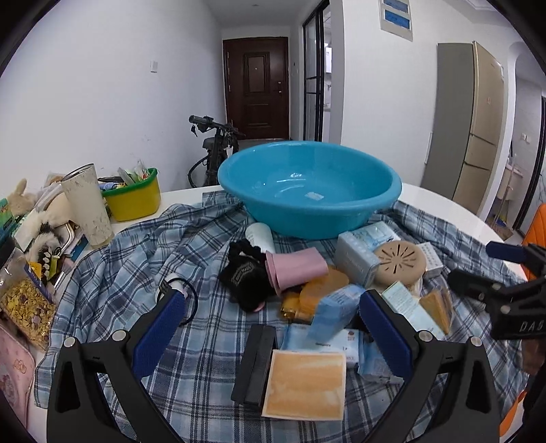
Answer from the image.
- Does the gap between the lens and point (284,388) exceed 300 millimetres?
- nope
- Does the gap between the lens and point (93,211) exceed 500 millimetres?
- nope
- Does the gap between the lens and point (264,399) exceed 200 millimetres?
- nope
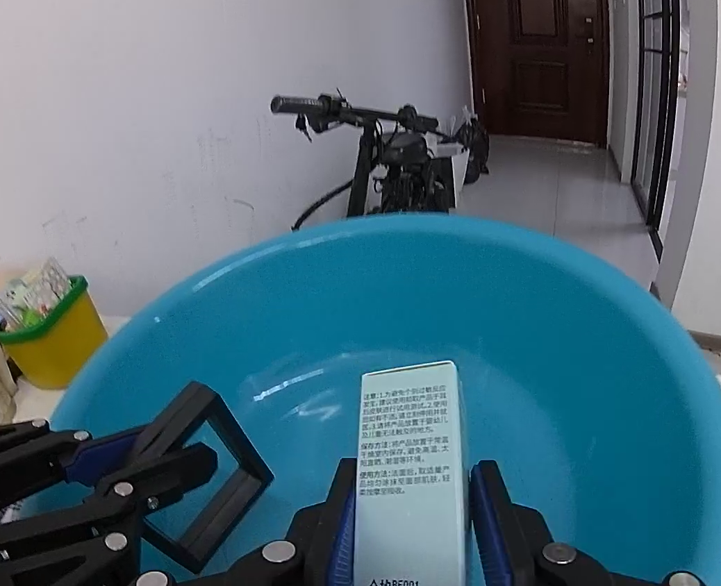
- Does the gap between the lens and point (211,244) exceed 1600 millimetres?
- nope
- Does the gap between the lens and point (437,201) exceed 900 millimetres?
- yep
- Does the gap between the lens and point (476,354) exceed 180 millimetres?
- yep
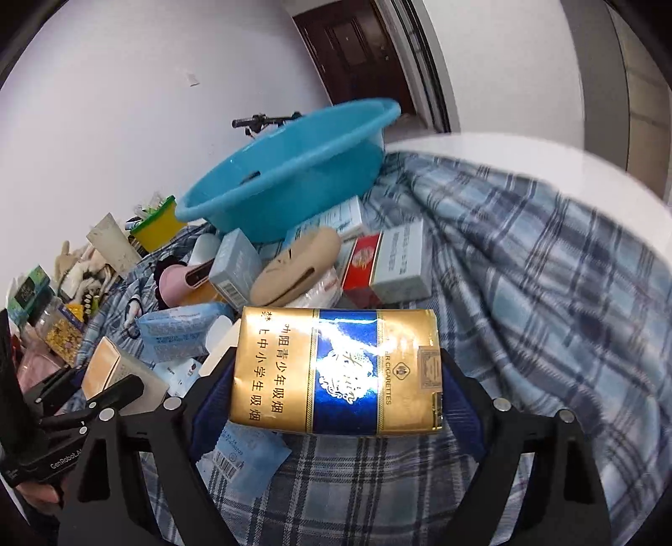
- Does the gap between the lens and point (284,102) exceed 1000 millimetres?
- yep
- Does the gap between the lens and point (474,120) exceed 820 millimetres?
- yep
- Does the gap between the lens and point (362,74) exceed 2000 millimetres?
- yep
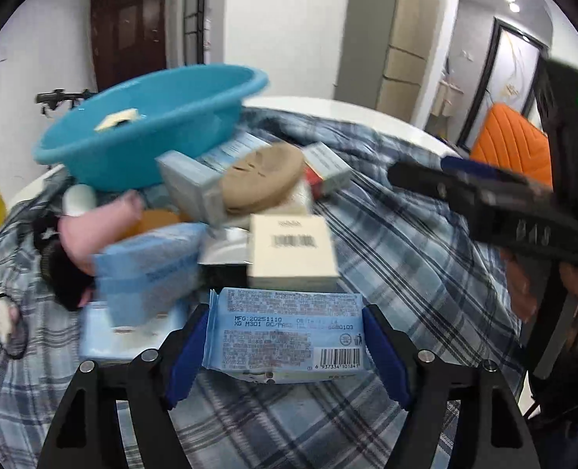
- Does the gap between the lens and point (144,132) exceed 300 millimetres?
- nope
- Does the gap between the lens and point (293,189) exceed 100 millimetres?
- yep
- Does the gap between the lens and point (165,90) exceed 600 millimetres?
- nope
